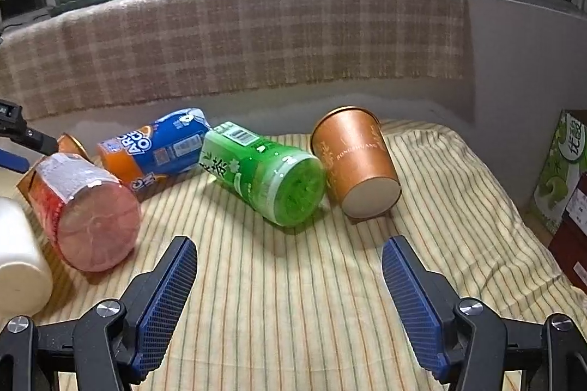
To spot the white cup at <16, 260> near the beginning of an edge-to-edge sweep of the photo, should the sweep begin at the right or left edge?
Left

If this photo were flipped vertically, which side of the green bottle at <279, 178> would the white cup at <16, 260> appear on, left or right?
Left

